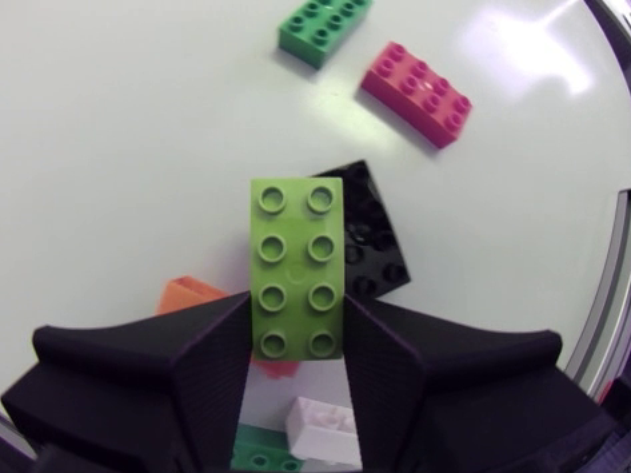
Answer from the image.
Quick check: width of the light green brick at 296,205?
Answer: 31 mm
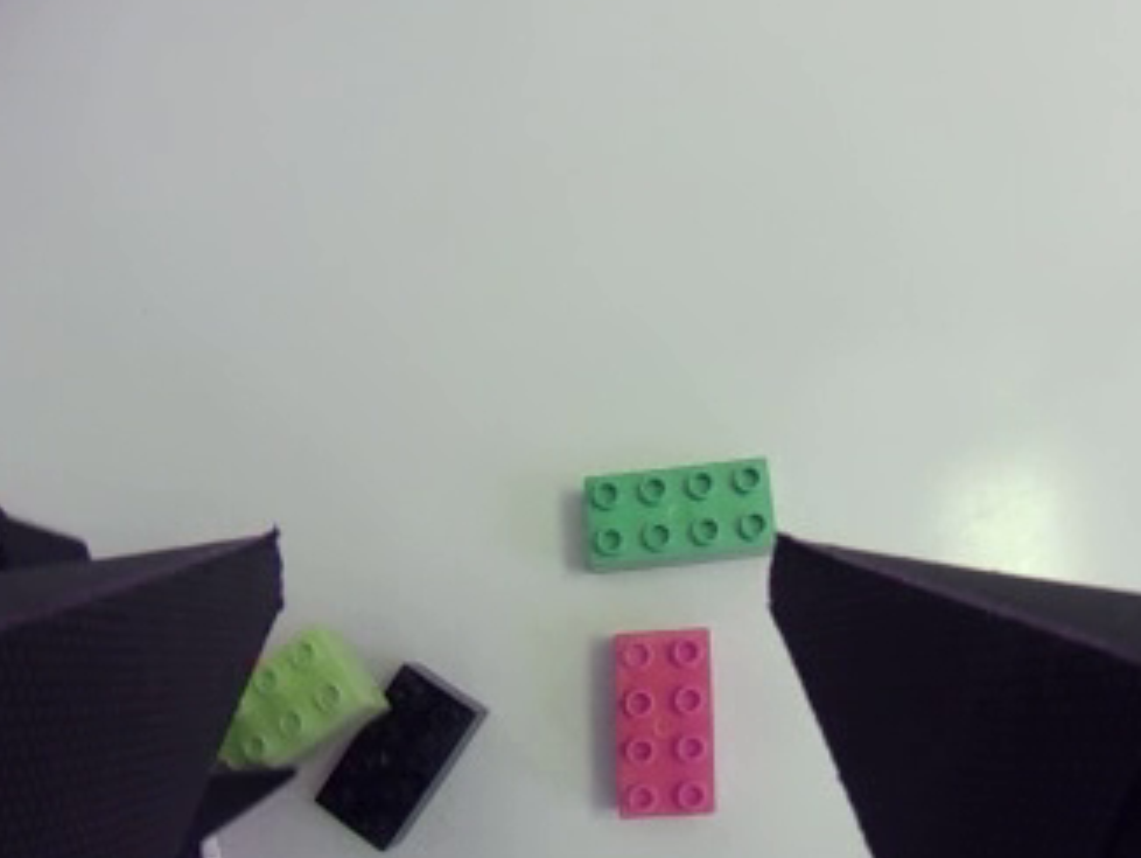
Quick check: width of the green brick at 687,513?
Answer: 32 mm
